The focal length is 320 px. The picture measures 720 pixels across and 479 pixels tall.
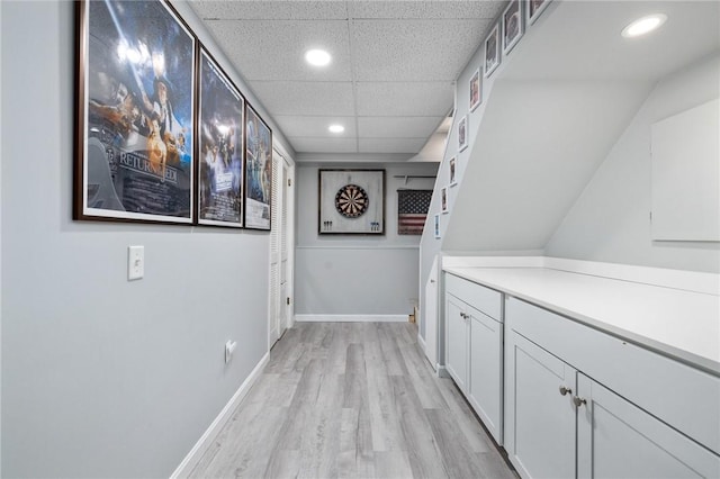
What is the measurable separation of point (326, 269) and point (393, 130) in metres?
2.01

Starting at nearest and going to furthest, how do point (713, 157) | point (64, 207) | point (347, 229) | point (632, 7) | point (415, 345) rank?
point (64, 207) → point (632, 7) → point (713, 157) → point (415, 345) → point (347, 229)

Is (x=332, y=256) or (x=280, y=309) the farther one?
(x=332, y=256)

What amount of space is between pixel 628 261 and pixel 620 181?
0.45 m

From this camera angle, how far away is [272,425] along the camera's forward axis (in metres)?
1.87

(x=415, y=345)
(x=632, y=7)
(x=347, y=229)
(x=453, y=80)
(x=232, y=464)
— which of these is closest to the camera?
(x=632, y=7)

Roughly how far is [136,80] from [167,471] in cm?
152

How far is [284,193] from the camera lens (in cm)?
369

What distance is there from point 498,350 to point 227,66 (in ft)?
7.23

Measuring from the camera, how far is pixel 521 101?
165 cm

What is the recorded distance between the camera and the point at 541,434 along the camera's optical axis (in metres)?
1.24

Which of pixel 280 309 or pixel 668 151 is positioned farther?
pixel 280 309

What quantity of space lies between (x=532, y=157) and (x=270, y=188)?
2007 millimetres

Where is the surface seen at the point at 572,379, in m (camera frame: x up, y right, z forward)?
(-0.47, 0.71, 1.07)

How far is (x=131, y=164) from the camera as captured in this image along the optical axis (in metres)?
1.06

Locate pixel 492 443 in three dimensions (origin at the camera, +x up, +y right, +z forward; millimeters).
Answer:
(-1086, 703, 1704)

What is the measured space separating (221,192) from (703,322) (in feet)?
6.63

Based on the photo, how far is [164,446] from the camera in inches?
51.7

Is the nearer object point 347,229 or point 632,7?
point 632,7

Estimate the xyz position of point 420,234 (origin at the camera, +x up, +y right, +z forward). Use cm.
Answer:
(7, 81, 432)

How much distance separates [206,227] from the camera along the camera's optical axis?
1644 millimetres

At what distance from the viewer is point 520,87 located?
159cm

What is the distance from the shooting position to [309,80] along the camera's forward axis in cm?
217
